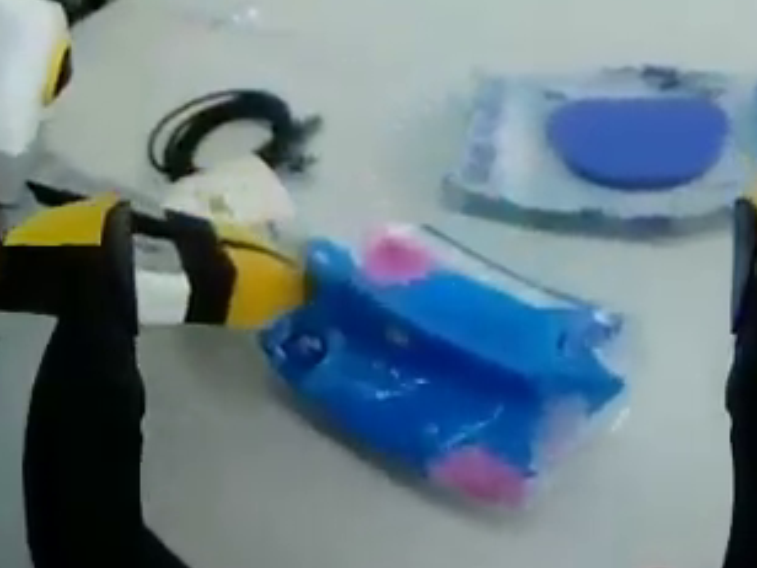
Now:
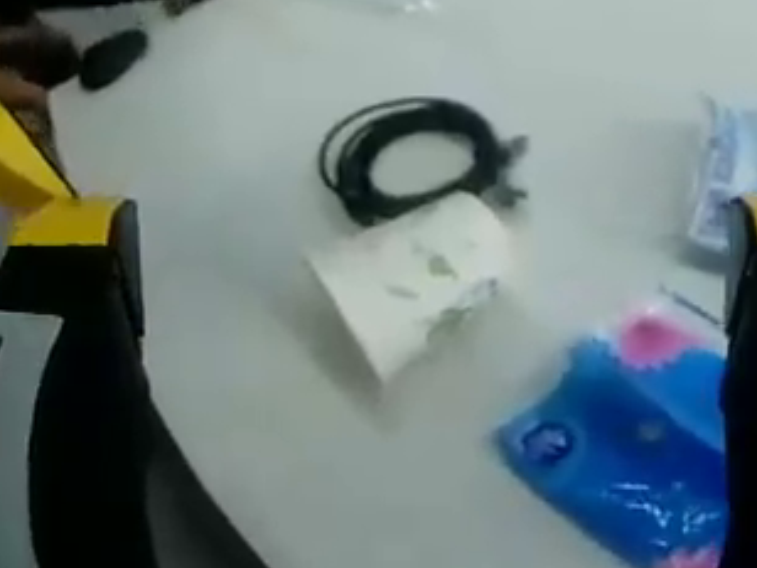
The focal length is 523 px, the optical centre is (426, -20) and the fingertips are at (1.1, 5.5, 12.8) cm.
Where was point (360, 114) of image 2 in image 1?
[182, 109]
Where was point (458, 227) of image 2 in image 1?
[236, 175]
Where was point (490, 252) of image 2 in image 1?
[268, 198]
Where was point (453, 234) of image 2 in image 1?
[231, 180]
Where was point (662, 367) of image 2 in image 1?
[409, 283]
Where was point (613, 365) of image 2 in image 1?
[356, 279]
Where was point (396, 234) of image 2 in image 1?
[185, 181]
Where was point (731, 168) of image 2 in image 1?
[495, 125]
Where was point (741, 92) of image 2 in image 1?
[522, 62]
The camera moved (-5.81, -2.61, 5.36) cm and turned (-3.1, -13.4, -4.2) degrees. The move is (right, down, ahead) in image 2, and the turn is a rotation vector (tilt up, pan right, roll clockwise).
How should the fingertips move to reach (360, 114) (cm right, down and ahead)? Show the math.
Same point in image 1: (182, 109)
Lens distortion: too large to triangulate
Depth by eye: about 34.7 cm
Right of the camera: about -4.5 cm
Down from the camera: about 9.1 cm
Offset = (right, down, depth) - fingertips = (-4.5, 9.1, 34.7) - (1.1, 5.5, 12.8) = (-5.6, 3.6, 21.9) cm
Would closing now pinch that exact spot? no
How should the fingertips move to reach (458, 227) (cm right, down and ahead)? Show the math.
Same point in image 1: (236, 175)
Lens distortion: too large to triangulate
Depth by eye: about 20.6 cm
Right of the camera: about 1.4 cm
Down from the camera: about 10.6 cm
Offset = (right, down, depth) - fingertips = (1.4, 10.6, 20.6) - (1.1, 5.5, 12.8) = (0.3, 5.1, 7.8) cm
Would closing now pinch that exact spot? no
